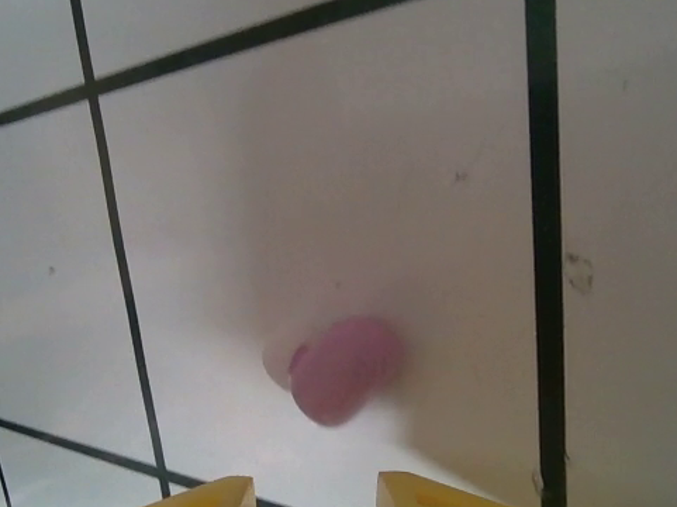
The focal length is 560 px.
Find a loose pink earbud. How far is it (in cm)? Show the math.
Pixel: (339, 366)
Endpoints: (297, 406), (392, 326)
Size in the image = √((392 − 297)² + (406 − 326)²) = 124 px
Physical size ≈ 2.2 cm
Depth = focal length × physical size ÷ size in the image = 560 × 2.2 ÷ 124 = 9.9 cm
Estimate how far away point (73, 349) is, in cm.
16.1
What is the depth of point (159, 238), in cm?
12.9
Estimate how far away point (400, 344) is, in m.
0.099
